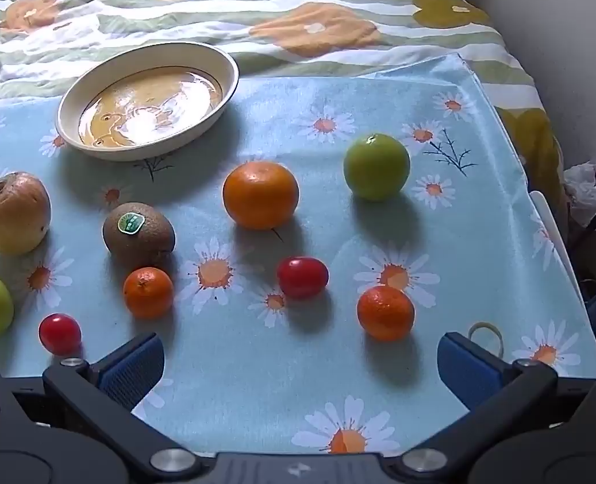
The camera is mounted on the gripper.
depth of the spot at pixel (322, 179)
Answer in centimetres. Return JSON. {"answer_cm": 37.3}
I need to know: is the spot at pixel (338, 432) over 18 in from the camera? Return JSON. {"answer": false}
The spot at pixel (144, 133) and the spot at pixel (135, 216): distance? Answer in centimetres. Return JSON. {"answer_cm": 13.8}
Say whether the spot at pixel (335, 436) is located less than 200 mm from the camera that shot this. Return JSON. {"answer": false}
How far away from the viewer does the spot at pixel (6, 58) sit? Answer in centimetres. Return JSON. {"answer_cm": 89.7}
